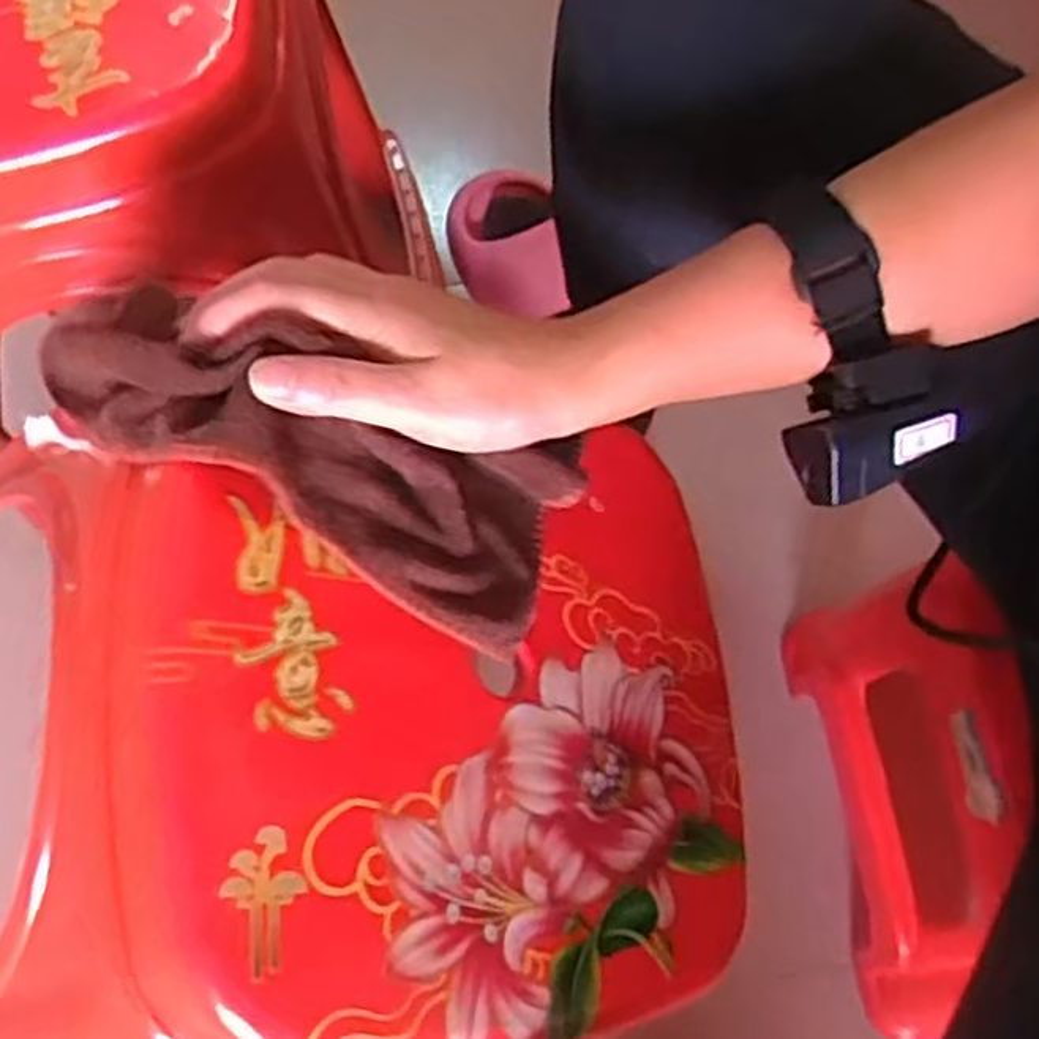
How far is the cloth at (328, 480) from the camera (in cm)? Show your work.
Edge pixels: (45, 333), (541, 560)
Physical size ≈ 19.9 cm
Size in pixels = √((541 − 45)² + (560 − 333)²) = 545 px
Focal length ≈ 1080 px
Distance from the camera = focal length × physical size ÷ size in pixels = 1080 × 19.9 ÷ 545 = 39.4 cm
